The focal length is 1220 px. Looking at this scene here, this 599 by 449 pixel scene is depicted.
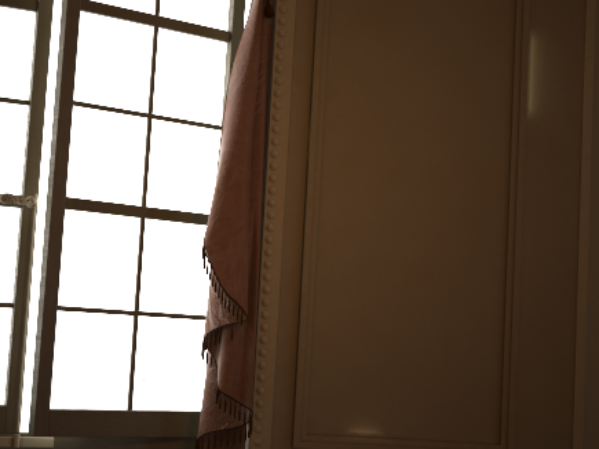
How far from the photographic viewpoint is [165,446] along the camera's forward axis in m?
3.90

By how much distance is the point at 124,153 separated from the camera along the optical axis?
3.83 meters

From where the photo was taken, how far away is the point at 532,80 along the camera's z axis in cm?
398

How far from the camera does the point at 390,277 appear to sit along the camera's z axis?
12.8ft

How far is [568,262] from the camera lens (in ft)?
12.9

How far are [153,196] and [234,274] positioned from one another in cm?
41

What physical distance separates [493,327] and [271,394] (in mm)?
738

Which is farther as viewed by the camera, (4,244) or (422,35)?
(422,35)

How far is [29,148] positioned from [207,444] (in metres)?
1.08

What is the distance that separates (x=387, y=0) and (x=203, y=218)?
928mm

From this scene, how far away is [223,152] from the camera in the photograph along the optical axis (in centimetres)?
375

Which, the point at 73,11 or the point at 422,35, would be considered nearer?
the point at 73,11

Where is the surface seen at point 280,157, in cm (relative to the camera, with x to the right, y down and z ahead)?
(-6, -21, 385)

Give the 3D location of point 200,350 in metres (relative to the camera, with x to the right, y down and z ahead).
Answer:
(-0.32, 0.41, 3.97)

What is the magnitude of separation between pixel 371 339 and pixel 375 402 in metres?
0.20

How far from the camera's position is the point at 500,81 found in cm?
398

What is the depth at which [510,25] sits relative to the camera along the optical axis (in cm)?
399

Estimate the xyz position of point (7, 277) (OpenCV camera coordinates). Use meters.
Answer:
(-0.90, 0.16, 3.72)

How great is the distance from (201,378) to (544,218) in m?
1.22

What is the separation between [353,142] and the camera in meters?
3.90
